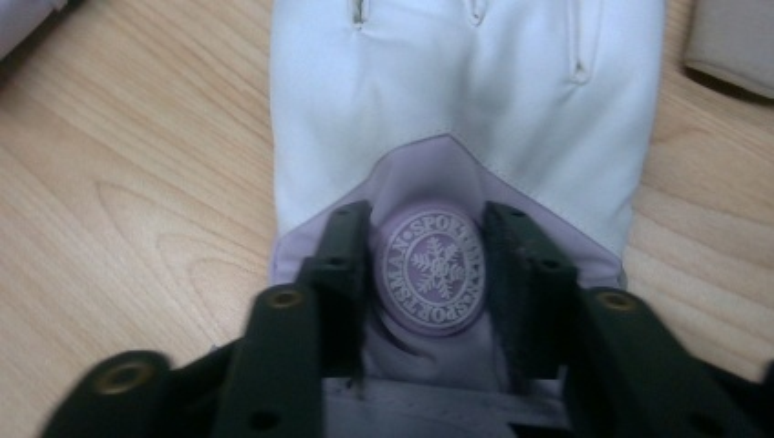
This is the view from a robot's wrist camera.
| width (the round lilac badge) | 2.4 centimetres |
| depth to the round lilac badge | 8.8 centimetres |
| depth reading for the fabric at (729, 52) | 12.3 centimetres |
